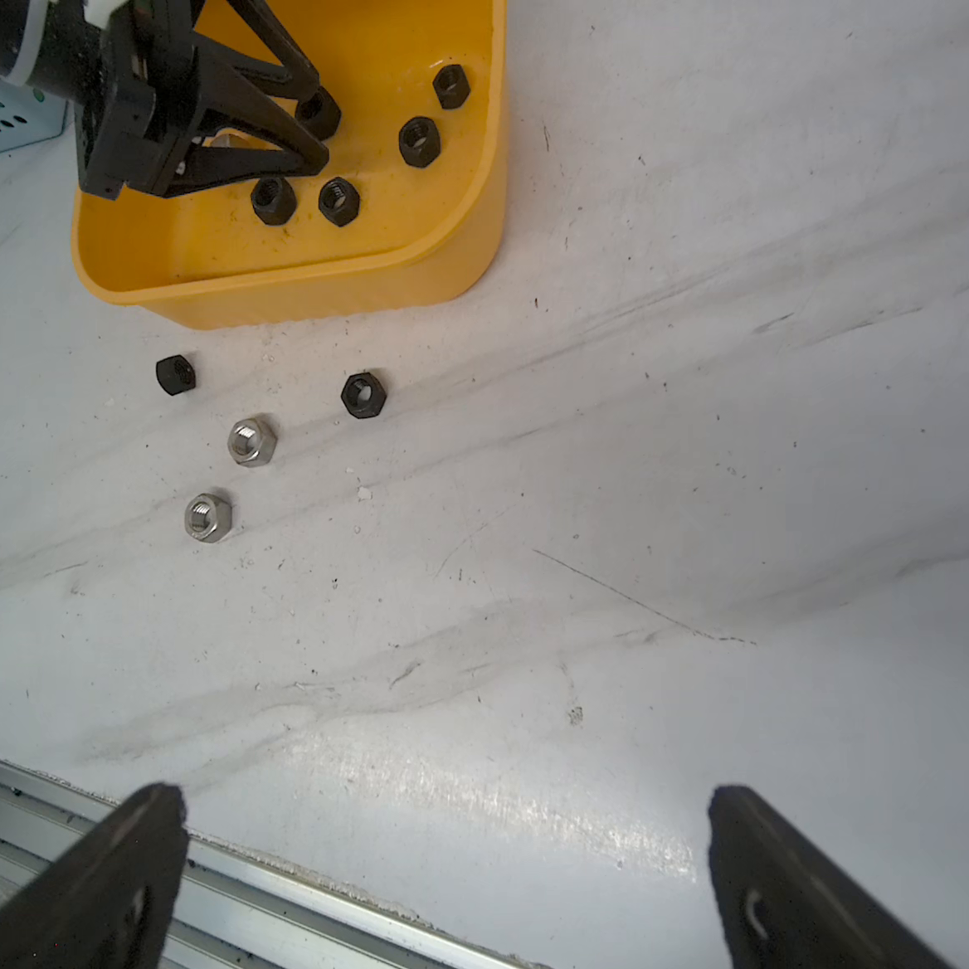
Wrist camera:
### The silver-grey nut seen at <210, 523> must be brought in line with the gripper. Does it move left or right in the image?
right

### What is the camera-frame offset (left/right, up/down, forward/back) of the small black hexagonal metal nut seen at <453, 88> relative to the silver-grey nut seen at <210, 523>?
13.8 cm right, then 22.1 cm up, then 1.4 cm back

